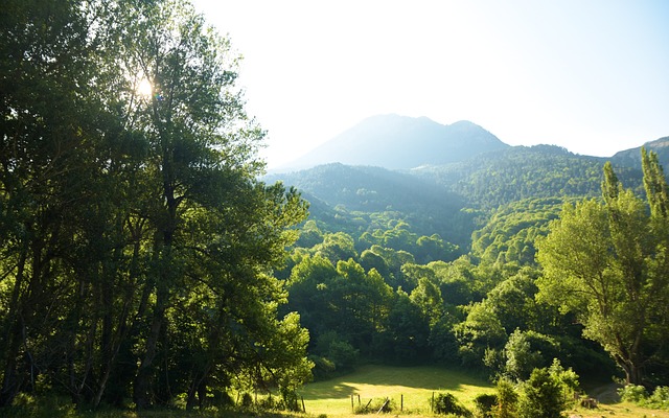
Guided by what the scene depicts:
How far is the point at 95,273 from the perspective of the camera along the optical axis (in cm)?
1171

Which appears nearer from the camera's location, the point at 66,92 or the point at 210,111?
the point at 66,92

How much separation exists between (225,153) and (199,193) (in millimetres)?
2725

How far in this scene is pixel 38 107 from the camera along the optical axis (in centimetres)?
1010

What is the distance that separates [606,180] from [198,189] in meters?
35.3

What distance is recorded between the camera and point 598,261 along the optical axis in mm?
28672

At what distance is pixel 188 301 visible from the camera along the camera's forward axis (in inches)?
689

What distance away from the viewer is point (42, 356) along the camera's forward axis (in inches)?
487

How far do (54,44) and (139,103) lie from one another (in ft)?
12.6

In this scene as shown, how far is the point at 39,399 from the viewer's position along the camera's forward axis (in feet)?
48.2

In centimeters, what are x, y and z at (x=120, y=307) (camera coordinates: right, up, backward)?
(-829, -383, -1421)

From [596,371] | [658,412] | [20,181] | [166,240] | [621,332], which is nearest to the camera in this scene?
[20,181]

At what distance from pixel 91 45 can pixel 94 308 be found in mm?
9173

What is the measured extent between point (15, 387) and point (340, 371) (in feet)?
155

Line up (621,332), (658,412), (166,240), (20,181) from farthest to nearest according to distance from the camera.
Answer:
1. (621,332)
2. (658,412)
3. (166,240)
4. (20,181)

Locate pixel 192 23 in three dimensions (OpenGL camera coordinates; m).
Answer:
(-6.43, 8.42, -16.64)

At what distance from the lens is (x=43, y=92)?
1040cm

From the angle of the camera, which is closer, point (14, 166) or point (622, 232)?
point (14, 166)

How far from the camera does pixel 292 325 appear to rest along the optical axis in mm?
18453

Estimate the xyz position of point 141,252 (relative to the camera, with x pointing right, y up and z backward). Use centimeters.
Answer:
(-752, -169, -1429)

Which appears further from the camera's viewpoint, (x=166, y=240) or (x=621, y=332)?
(x=621, y=332)

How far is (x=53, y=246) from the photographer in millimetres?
11977

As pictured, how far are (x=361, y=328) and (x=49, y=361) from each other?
192ft
